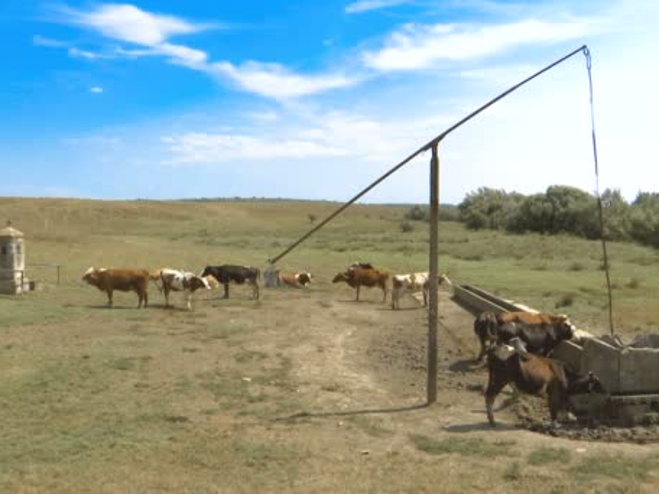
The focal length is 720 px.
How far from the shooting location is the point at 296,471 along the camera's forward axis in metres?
7.27

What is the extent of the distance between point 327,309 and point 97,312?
5.66 m

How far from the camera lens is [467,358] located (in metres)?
13.1

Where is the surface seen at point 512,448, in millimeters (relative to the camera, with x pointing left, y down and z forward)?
(-2027, 2236, 7862)

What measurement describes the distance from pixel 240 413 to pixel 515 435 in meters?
3.46

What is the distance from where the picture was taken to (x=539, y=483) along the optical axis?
22.3ft

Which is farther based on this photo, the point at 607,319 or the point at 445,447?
the point at 607,319

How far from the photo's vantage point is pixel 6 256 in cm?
2049

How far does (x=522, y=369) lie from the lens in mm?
9005

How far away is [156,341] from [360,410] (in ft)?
19.0

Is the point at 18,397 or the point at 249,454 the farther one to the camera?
the point at 18,397

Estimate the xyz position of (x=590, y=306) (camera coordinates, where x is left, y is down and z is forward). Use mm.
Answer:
(-7058, 1625, 19081)

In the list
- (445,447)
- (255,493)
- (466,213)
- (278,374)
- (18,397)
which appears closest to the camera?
(255,493)

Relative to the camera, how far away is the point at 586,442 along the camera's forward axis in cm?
819

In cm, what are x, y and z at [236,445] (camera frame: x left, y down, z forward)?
(103, 220, 801)

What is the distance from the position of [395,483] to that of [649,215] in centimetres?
4215

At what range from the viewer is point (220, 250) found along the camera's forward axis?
38687mm

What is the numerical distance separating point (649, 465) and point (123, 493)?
17.0 ft

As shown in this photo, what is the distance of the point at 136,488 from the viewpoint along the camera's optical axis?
6.82 metres

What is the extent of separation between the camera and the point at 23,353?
12.7 m

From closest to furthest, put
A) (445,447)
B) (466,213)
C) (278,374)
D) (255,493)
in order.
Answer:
(255,493) < (445,447) < (278,374) < (466,213)

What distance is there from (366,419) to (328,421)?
1.58 ft

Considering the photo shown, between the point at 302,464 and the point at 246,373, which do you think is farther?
the point at 246,373
